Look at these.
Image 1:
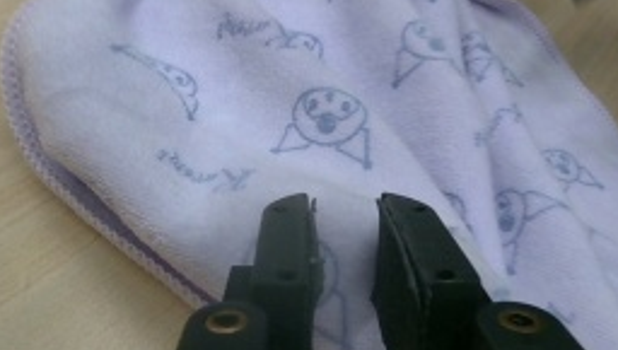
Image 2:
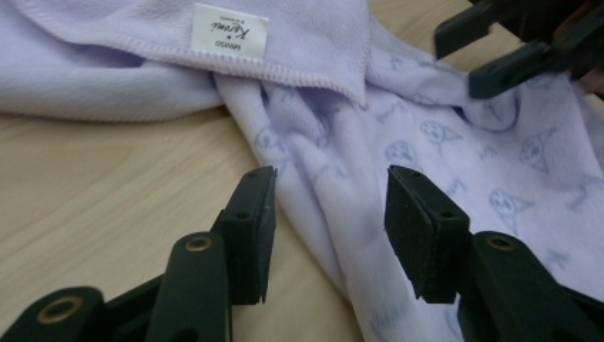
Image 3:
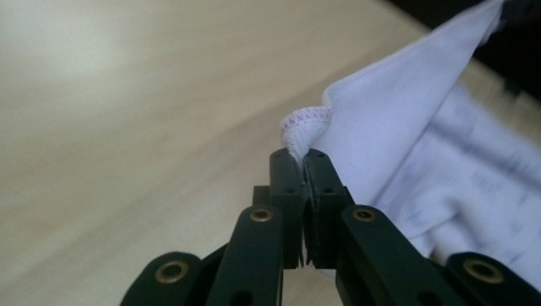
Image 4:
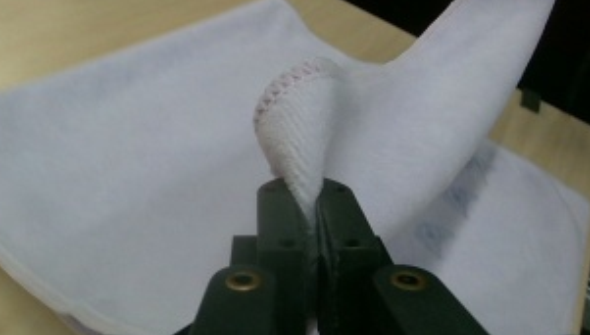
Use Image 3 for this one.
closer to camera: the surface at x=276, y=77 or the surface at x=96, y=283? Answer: Pretty sure it's the surface at x=96, y=283.
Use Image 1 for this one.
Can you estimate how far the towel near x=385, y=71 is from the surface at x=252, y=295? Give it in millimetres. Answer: Close to 142 mm.
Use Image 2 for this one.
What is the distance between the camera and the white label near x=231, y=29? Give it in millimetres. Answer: It's 144 mm away.
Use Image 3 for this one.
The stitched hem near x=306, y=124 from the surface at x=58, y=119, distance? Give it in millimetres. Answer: I get 147 mm.
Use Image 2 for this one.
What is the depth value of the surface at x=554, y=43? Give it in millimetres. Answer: About 173 mm.
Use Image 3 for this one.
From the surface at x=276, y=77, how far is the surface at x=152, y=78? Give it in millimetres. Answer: ~104 mm
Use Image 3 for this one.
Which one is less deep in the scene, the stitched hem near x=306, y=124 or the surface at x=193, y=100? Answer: The stitched hem near x=306, y=124 sits closer.
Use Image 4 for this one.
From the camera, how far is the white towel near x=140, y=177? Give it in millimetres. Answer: Roughly 269 mm.
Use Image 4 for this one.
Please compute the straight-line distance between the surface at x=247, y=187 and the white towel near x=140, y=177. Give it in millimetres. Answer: About 71 mm apart.
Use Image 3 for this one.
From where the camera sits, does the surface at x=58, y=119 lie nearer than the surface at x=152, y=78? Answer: yep
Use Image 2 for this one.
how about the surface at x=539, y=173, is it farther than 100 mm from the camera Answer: yep
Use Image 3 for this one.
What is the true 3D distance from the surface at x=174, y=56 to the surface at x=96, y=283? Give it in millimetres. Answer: About 171 mm.
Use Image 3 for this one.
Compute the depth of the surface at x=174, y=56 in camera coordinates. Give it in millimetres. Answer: 225 mm.
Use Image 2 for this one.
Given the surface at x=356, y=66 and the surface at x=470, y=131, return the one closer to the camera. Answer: The surface at x=356, y=66 is nearer.
